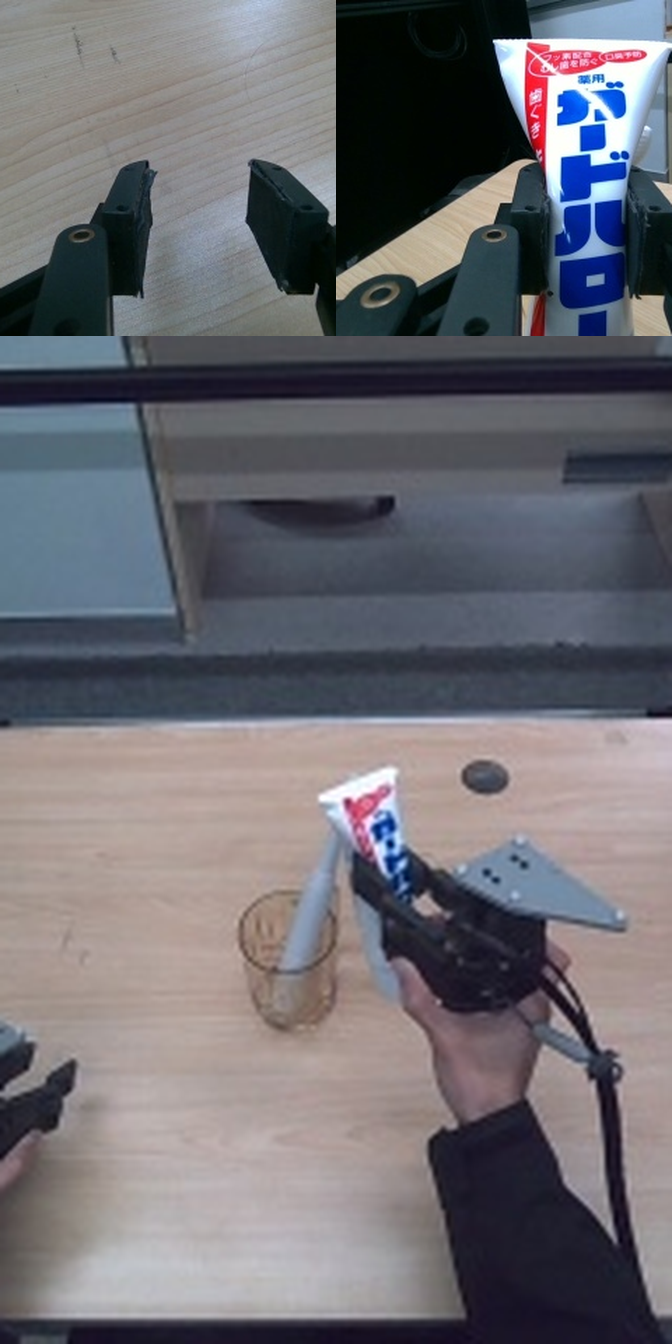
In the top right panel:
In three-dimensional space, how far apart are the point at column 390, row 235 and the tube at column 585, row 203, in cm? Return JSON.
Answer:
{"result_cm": 145.2}
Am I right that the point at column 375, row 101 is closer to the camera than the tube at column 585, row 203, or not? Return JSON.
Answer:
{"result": false}
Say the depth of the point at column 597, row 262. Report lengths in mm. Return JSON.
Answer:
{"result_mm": 79}
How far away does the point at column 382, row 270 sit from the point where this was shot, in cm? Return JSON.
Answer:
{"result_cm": 45.7}
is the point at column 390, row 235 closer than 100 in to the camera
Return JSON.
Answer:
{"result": true}
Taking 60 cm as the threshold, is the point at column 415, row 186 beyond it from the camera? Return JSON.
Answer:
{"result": true}
